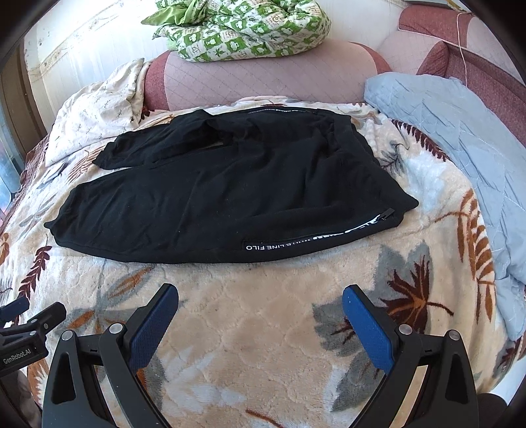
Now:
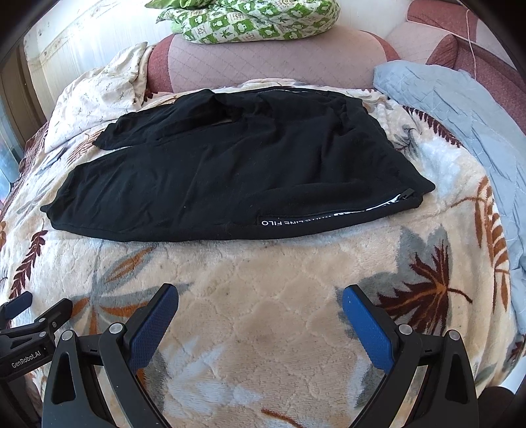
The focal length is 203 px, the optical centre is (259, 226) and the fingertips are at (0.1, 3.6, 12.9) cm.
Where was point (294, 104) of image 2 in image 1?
[282, 127]
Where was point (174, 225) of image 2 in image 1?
[170, 248]
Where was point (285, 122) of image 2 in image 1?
[273, 146]
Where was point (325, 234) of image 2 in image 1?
[305, 256]
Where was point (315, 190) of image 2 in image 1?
[297, 215]
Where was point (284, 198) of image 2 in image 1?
[269, 223]
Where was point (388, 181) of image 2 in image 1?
[369, 201]
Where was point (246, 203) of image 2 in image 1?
[234, 229]
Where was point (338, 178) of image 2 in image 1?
[320, 202]
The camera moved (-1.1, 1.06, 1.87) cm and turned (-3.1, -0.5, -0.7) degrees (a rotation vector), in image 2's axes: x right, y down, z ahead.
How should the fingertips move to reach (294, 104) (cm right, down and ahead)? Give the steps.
In image 1: (282, 127)
Lens distortion: too large to triangulate
Estimated depth ≈ 23.9 cm
Right of the camera ≈ 4.8 cm
Down from the camera ≈ -16.9 cm
From the fingertips = (right, down, depth) − fingertips = (4.8, -16.9, 23.9) − (0.1, 3.6, 12.9) = (4.7, -20.5, 11.0) cm
Would closing now pinch that exact spot? no
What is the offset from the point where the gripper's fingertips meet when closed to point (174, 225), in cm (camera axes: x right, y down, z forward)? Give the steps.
In image 1: (170, 248)
Lens distortion: too large to triangulate
Estimated depth ≈ 15.0 cm
Right of the camera ≈ -6.8 cm
Down from the camera ≈ -0.1 cm
From the fingertips = (right, down, depth) − fingertips = (-6.8, -0.1, 15.0) − (0.1, 3.6, 12.9) = (-6.9, -3.7, 2.1) cm
Would closing now pinch that exact spot? no
